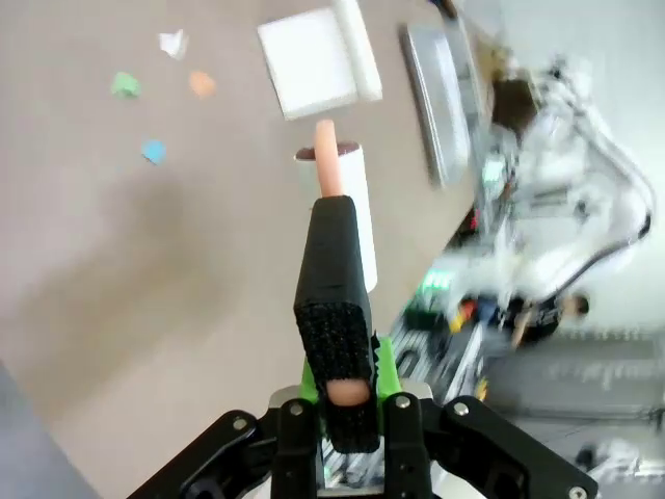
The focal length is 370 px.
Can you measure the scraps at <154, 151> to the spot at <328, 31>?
23.1cm
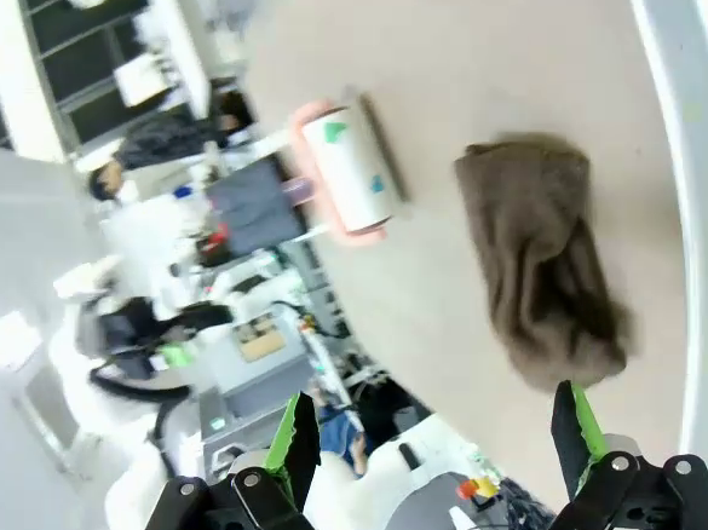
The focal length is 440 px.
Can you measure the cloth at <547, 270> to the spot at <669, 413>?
11.6cm
